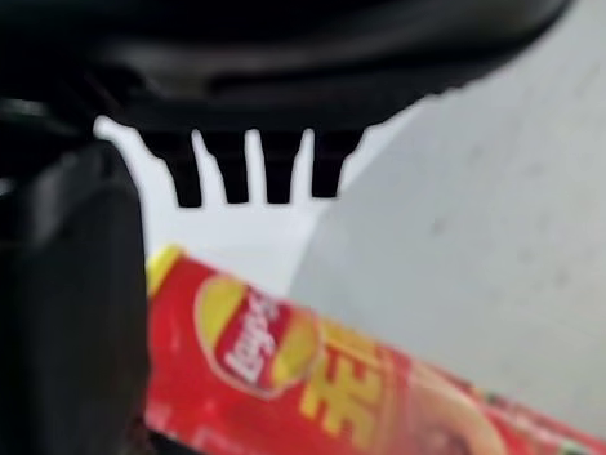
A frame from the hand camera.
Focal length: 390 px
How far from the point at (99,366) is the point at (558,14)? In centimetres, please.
About 10.5 cm apart.

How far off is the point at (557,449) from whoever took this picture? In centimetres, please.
14.6 cm, roughly.

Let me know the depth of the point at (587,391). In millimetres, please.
It's about 214 mm away.

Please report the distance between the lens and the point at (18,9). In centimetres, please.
Its depth is about 4.4 cm.

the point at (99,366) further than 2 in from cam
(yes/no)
Yes

